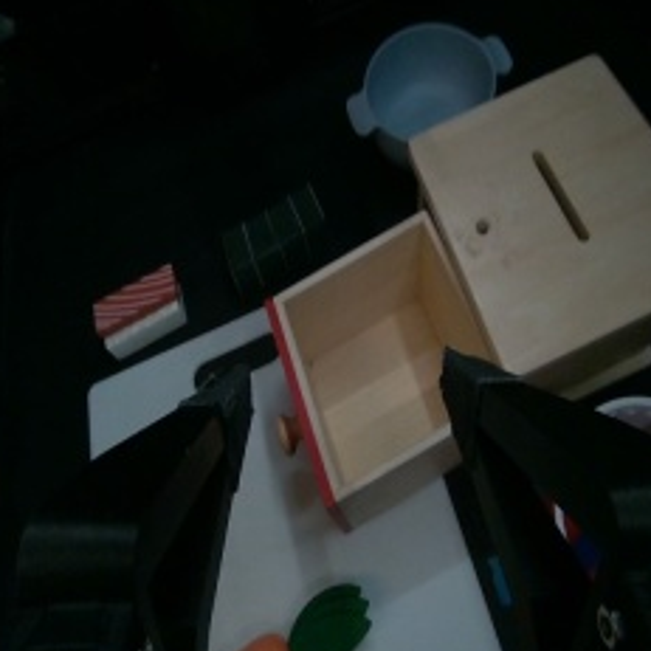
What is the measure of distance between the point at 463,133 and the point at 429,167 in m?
0.03

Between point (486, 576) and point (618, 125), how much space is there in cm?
25.3

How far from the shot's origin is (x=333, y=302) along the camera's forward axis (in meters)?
0.34

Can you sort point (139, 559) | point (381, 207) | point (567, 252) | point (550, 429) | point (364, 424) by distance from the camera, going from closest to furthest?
point (139, 559)
point (550, 429)
point (567, 252)
point (364, 424)
point (381, 207)

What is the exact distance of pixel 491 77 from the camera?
1.316 ft

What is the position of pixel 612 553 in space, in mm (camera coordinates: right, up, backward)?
(47, -28, -71)

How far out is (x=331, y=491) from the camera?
0.25 m

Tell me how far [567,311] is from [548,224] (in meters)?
0.05

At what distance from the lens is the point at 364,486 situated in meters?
0.26

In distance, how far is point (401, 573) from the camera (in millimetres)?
317

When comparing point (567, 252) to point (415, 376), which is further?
point (415, 376)

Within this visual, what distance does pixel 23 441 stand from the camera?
400 millimetres

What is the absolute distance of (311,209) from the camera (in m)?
0.40

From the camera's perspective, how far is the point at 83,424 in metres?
0.40

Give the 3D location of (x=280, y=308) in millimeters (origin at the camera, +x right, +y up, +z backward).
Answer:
(-31, 9, -308)

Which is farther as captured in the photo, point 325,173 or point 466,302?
point 325,173

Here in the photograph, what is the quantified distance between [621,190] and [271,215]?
0.892 ft

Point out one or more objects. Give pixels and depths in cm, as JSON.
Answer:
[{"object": "open drawer", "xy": [376, 370], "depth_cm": 37.1}, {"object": "pale cabinet", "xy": [562, 215], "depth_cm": 28.3}]
